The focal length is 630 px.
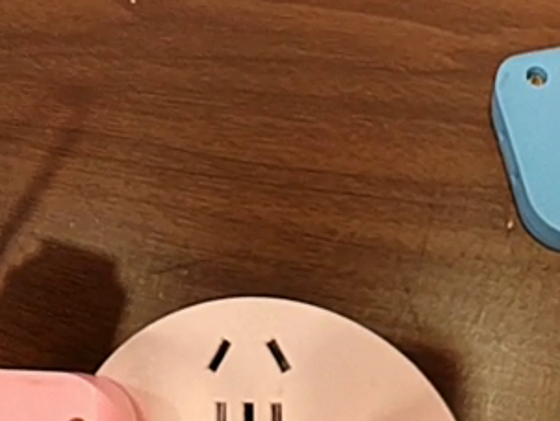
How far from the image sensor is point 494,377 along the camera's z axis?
15.1 cm

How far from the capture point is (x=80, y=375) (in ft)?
0.41

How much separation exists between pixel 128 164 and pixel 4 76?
2.84 inches

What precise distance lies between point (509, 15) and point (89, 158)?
0.458 ft

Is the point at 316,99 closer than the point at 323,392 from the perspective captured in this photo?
No

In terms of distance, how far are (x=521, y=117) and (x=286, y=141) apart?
68 mm

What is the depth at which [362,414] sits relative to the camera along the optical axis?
0.13 m

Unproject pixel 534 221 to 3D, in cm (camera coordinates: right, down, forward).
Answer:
(6.4, 0.3, 14.9)

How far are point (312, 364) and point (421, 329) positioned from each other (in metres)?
0.04

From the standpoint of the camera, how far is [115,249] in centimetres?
18.7

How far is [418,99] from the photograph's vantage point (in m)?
0.18

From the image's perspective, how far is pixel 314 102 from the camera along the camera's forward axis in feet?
0.61

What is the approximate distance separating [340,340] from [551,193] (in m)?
0.06

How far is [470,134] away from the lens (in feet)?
0.56

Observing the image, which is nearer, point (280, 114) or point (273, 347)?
point (273, 347)

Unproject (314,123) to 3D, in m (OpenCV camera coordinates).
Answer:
(0.010, -0.025, 0.183)

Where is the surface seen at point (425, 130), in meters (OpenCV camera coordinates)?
(0.041, -0.023, 0.174)

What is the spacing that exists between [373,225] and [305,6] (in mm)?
77

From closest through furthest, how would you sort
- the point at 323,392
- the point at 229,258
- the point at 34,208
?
the point at 323,392 < the point at 229,258 < the point at 34,208

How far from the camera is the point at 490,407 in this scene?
14.9cm

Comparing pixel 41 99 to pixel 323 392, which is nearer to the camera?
pixel 323 392

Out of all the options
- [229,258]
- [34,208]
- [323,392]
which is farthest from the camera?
[34,208]

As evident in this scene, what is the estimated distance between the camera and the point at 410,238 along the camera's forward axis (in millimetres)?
166
